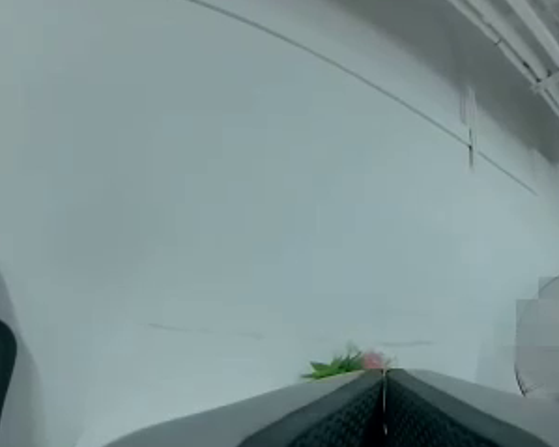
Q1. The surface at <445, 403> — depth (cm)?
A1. Around 6.7 cm.

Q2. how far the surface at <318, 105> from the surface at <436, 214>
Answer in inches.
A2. I get 26.6 in.

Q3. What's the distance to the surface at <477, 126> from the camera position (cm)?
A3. Depth: 134.9 cm.

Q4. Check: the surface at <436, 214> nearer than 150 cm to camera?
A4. Yes

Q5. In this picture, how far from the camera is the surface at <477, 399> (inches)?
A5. It's roughly 2.5 in from the lens.

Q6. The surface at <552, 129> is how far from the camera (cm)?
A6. I'd estimate 168.9 cm.

